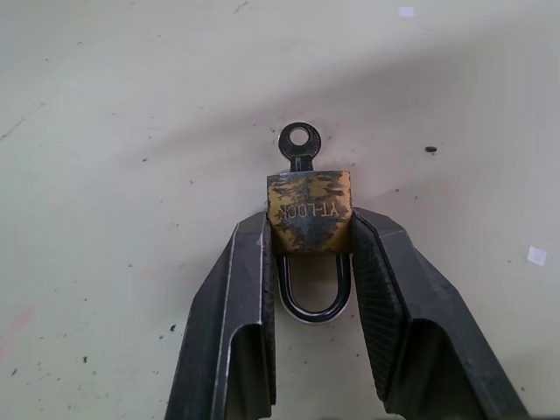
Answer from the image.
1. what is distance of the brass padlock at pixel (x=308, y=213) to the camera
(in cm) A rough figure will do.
Roughly 9 centimeters.
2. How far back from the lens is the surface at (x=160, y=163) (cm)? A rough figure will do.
The depth is 12 centimeters.
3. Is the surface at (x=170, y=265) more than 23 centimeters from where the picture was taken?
no
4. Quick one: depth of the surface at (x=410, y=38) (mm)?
Somewhere near 129 millimeters.
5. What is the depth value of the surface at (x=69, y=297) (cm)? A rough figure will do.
Somewhere near 11 centimeters.
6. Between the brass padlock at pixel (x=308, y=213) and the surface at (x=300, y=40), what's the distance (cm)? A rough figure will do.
It's about 8 centimeters.
